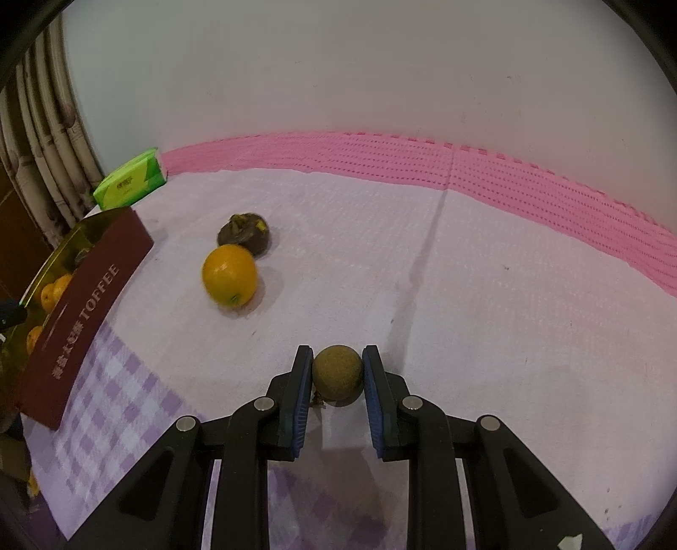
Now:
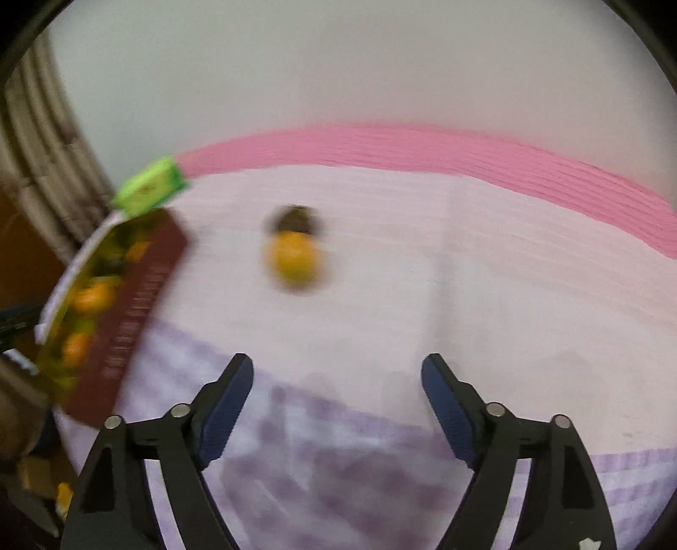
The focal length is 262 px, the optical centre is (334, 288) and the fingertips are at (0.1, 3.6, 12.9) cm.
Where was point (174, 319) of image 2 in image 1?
[119, 326]
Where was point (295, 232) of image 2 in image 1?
[232, 244]
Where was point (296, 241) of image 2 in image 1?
[231, 255]
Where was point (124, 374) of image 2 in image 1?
[74, 376]
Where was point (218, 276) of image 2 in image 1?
[163, 285]
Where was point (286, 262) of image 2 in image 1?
[215, 278]
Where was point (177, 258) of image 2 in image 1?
[131, 261]
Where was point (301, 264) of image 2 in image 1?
[230, 282]
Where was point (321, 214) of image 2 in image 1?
[277, 224]
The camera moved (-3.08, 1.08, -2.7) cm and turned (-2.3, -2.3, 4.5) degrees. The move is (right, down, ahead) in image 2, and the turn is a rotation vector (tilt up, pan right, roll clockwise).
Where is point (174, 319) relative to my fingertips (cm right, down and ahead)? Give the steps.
Match in image 1: (119, 326)
Lens distortion: too large to triangulate
Depth by eye ≈ 19.5 cm
Right of the camera ≈ -13.9 cm
Down from the camera ≈ 2.7 cm
Offset = (right, down, depth) − fingertips = (-13.9, 2.7, 19.5) − (0.1, 3.6, 12.9) = (-14.0, -0.9, 6.6) cm
Between the fingers? no
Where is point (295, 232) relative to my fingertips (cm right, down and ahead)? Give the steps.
Match in image 1: (232, 244)
Lens distortion: too large to triangulate
Depth by eye ≈ 18.3 cm
Right of the camera = (x − centre x) × depth / focal length = (295 − 334) × 18.3 / 262 = -2.7 cm
Down from the camera = (y − centre y) × depth / focal length = (232 − 288) × 18.3 / 262 = -3.9 cm
Offset = (right, down, depth) − fingertips = (-2.7, -3.9, 18.3) − (0.1, 3.6, 12.9) = (-2.8, -7.5, 5.4) cm
Between the fingers? no
